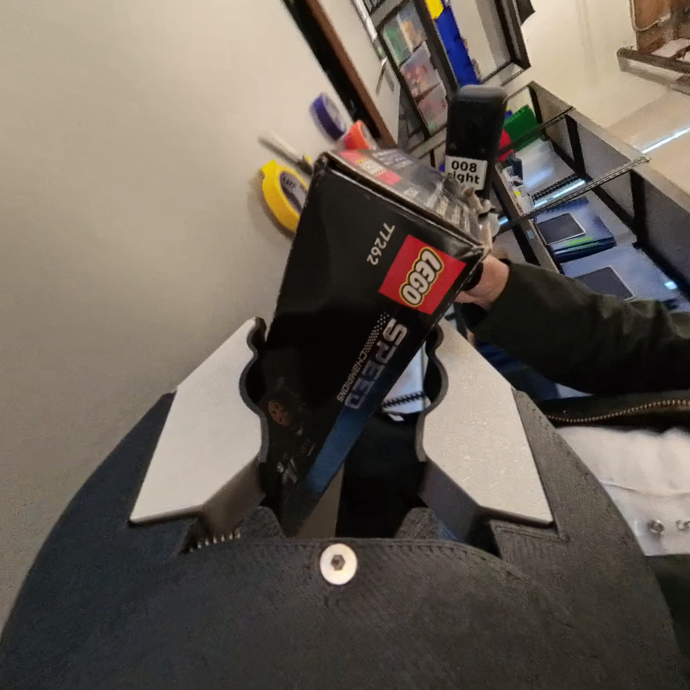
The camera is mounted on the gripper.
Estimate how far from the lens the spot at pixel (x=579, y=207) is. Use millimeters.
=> approx. 1935 mm
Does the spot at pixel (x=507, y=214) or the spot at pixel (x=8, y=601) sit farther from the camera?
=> the spot at pixel (x=507, y=214)
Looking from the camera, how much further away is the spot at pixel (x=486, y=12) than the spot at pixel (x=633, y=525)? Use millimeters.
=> approx. 3212 mm
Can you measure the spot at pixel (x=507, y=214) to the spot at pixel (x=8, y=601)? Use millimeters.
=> approx. 3110 mm
